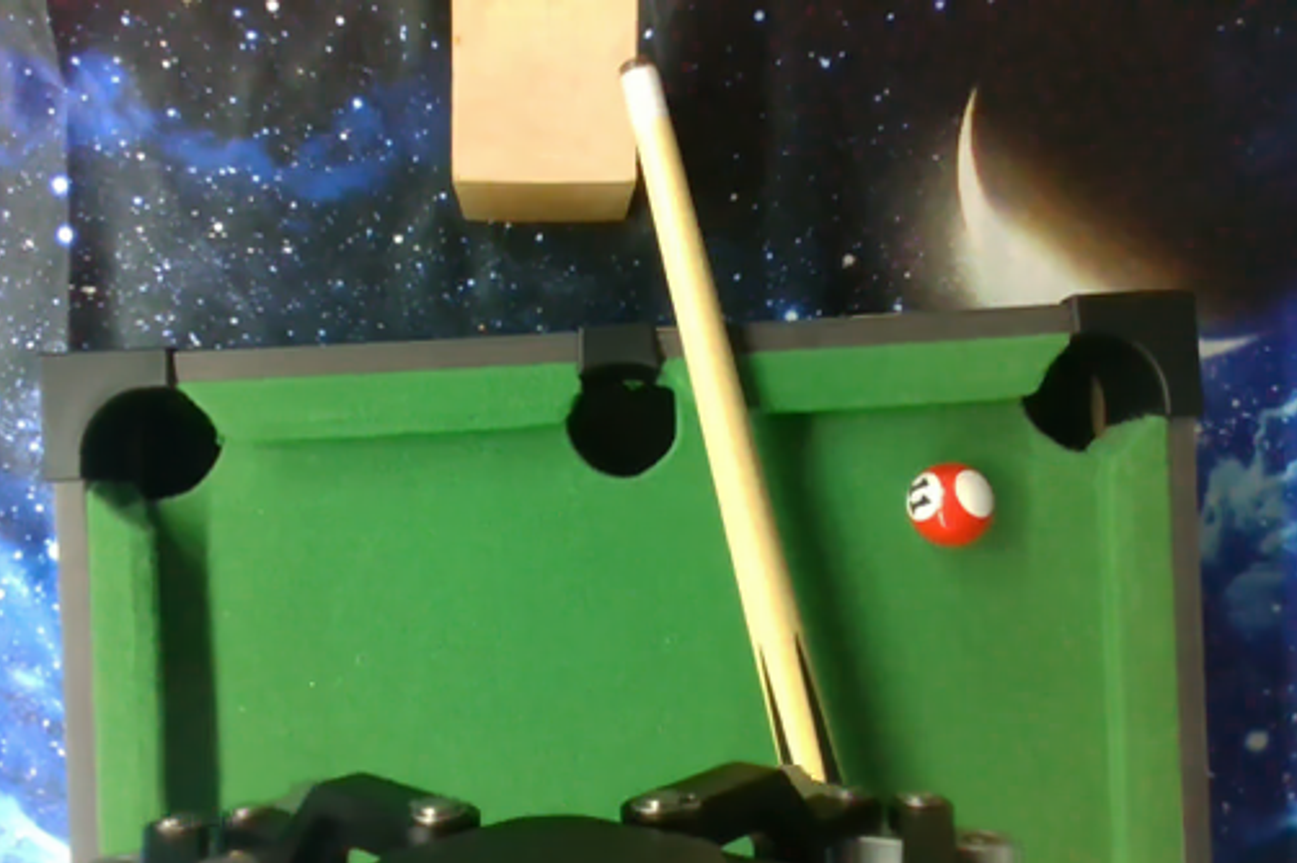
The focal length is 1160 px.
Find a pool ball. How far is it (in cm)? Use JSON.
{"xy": [952, 494], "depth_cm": 34.3}
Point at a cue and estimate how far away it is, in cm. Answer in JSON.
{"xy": [714, 378], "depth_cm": 33.9}
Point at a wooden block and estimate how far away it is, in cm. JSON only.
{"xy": [543, 50], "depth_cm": 36.1}
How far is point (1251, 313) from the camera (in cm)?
42.3
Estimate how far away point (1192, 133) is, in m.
0.42
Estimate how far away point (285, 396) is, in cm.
34.7
